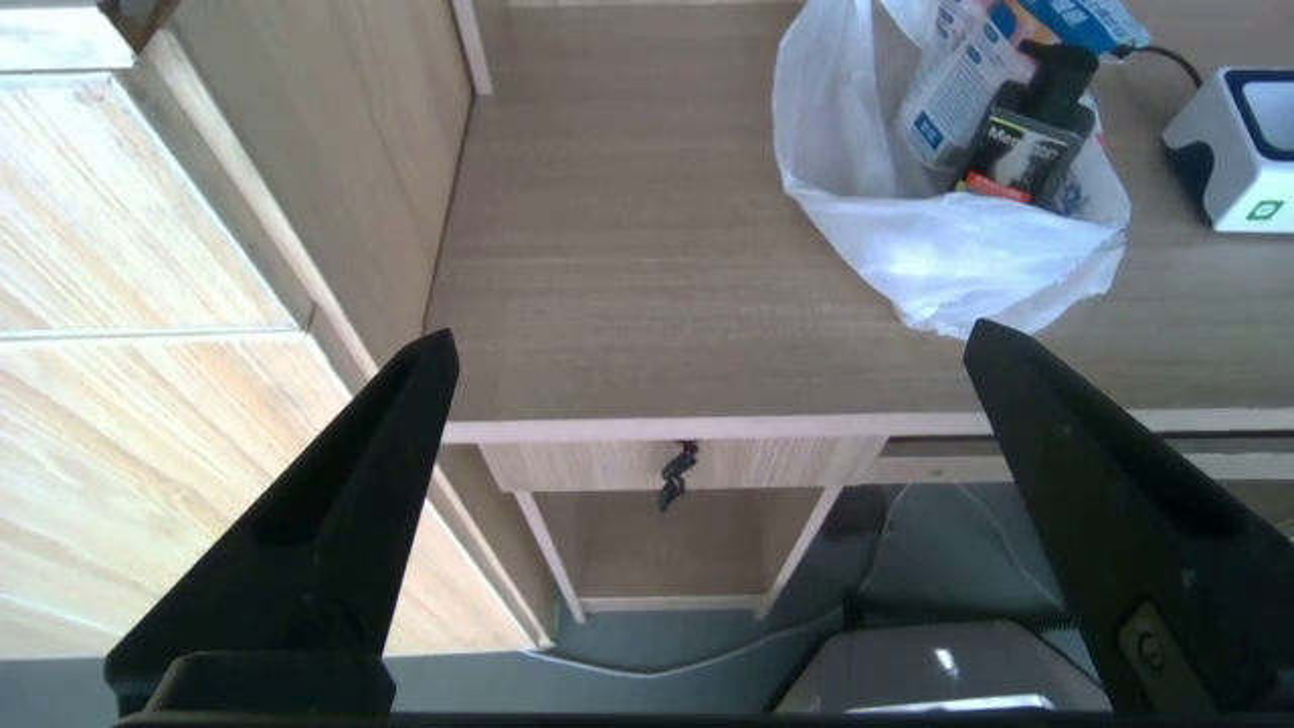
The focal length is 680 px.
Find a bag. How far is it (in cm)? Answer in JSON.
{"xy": [967, 255], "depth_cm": 40.2}
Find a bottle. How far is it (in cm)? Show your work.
Location: (1036, 128)
Opposite edges: (992, 105), (1079, 148)
Span in the image = √((1079 − 992)² + (148 − 105)²) = 97 px
True span ≈ 5.8 cm
Distance from the camera = focal length × true span / span in the image = 680 × 5.8 / 97 = 40.7 cm
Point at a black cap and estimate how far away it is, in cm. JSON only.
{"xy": [1066, 61], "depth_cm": 39.0}
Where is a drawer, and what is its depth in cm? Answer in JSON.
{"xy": [771, 462], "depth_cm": 49.9}
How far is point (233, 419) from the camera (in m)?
0.38
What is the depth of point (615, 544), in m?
0.98
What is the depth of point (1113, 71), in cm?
61.2
